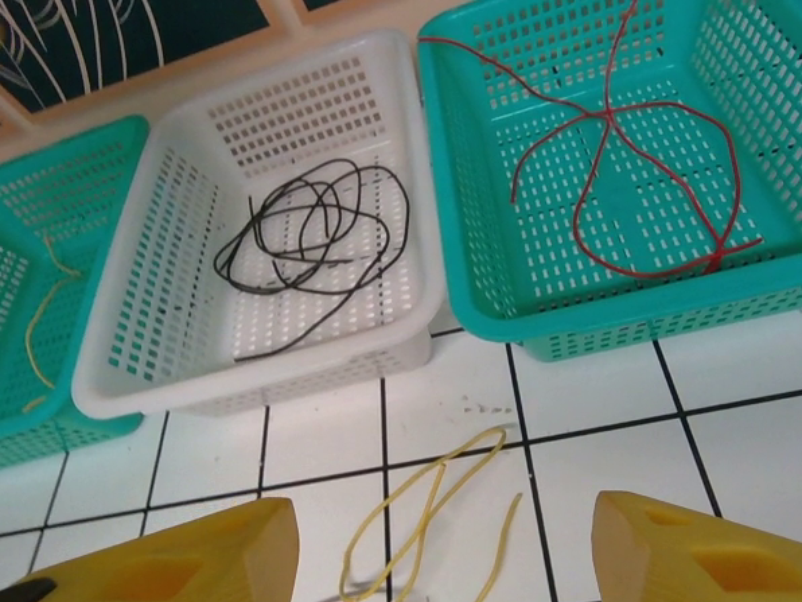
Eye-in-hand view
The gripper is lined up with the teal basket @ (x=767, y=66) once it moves 9.3 inches to the right and 2.8 inches up.
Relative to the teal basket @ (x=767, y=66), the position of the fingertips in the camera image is lower.
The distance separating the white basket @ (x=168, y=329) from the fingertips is 16.0 inches.
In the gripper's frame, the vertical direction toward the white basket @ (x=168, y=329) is down.
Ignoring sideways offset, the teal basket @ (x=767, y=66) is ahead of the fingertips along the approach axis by 13.9 inches.
